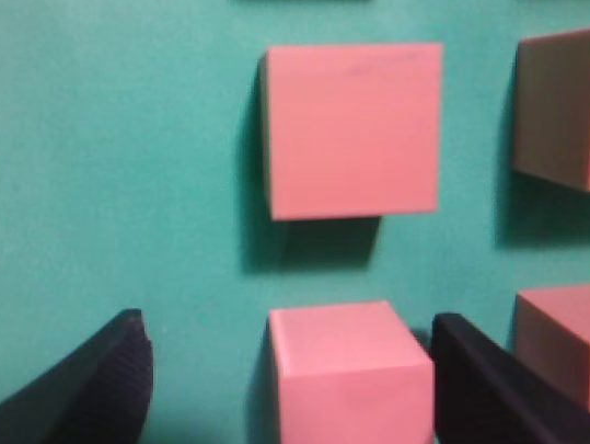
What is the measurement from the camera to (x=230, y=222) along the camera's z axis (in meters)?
0.124

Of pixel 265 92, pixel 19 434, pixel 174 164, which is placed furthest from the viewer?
pixel 174 164

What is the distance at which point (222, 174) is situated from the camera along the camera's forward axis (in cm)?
12.1

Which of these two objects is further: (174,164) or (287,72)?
(174,164)

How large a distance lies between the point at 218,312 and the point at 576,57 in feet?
0.306

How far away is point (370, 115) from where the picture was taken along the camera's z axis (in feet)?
0.305

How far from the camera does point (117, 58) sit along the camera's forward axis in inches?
4.45

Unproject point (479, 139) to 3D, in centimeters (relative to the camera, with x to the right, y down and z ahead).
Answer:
(4.3, -1.9, 12.5)

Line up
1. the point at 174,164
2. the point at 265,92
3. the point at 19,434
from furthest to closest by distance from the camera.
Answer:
the point at 174,164
the point at 265,92
the point at 19,434

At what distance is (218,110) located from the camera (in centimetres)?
11.8

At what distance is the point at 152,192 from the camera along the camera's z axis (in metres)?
0.121

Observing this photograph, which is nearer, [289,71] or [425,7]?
[289,71]

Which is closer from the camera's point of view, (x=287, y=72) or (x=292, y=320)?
(x=287, y=72)

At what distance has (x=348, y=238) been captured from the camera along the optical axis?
0.420ft

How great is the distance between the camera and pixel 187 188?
121 millimetres

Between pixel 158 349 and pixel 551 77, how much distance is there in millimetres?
106

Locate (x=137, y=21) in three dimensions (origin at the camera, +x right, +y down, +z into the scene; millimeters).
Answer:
(-33, -42, 112)

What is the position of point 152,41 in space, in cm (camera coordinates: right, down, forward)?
(-3.0, -3.9, 11.3)

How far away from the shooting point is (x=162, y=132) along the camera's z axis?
11.8 cm

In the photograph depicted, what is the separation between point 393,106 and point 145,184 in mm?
59

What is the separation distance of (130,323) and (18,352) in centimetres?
3.6

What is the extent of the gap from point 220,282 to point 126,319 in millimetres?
24

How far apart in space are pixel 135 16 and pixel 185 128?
1.00 inches
